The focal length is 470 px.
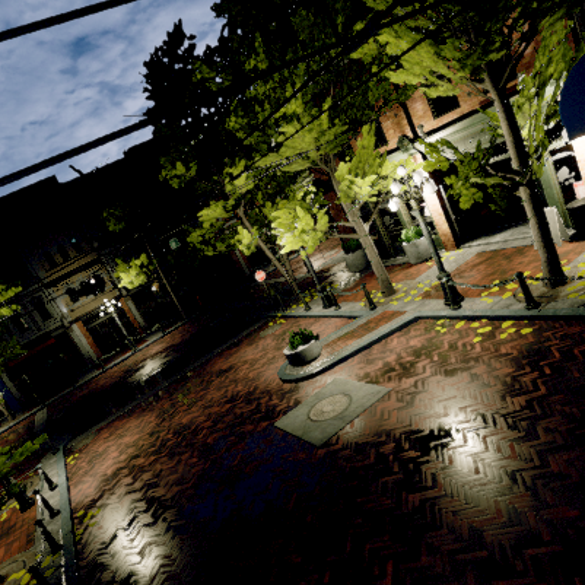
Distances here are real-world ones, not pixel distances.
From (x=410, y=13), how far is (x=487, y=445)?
19.9 feet

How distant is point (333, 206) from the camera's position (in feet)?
68.3

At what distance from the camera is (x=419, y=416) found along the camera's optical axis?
27.5ft

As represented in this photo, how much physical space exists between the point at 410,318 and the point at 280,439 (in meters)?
5.01

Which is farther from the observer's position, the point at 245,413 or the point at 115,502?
the point at 245,413

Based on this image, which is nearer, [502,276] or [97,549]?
[97,549]

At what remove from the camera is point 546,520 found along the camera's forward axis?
529 centimetres

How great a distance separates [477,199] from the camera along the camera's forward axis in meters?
8.75

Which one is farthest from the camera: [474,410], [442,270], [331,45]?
[442,270]

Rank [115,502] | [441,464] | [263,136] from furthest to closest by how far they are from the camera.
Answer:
[263,136]
[115,502]
[441,464]

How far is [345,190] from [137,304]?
24.2 metres

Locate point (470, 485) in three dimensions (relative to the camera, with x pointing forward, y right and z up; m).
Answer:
(6.29, 2.42, -2.65)

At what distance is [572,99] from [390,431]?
6323 millimetres

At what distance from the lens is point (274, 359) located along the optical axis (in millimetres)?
15074

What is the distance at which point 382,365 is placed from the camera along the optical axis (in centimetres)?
1104

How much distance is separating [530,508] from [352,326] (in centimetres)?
890

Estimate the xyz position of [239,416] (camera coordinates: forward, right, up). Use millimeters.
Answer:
(12015, -1402, -3317)

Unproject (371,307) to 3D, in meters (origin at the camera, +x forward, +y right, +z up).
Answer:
(14.73, 2.42, -0.53)

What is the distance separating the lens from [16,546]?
34.1ft

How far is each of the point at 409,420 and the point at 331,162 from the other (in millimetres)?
8249

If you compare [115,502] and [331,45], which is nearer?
[331,45]

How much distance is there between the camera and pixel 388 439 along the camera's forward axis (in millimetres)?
8108

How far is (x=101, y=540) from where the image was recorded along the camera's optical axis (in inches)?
361
